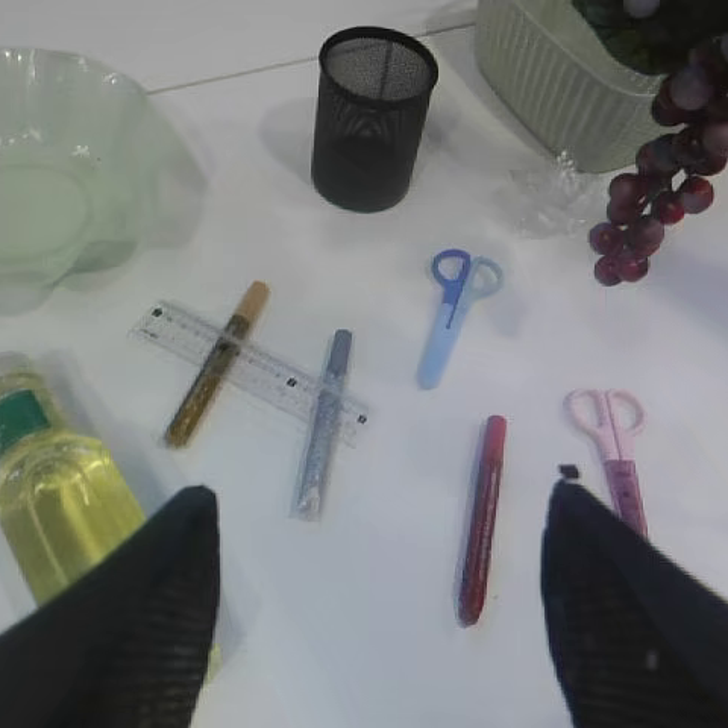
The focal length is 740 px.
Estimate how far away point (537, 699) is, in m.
0.394
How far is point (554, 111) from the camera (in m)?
0.606
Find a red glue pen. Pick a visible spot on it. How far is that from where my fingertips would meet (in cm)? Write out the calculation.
Where the fingertips would meet: at (383, 535), depth ≈ 12.0 cm
Red glue pen: at (480, 517), depth ≈ 43.5 cm
Ahead = object depth - fingertip depth = 43.5 - 12.0 = 31.5 cm
Right of the fingertips ≈ 6.2 cm
Down from the fingertips ≈ 7.2 cm
Total distance = sqrt(ahead^2 + right^2 + down^2) = sqrt(31.5^2 + 6.2^2 + 7.2^2) = 32.9 cm
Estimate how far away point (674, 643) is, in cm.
7.5
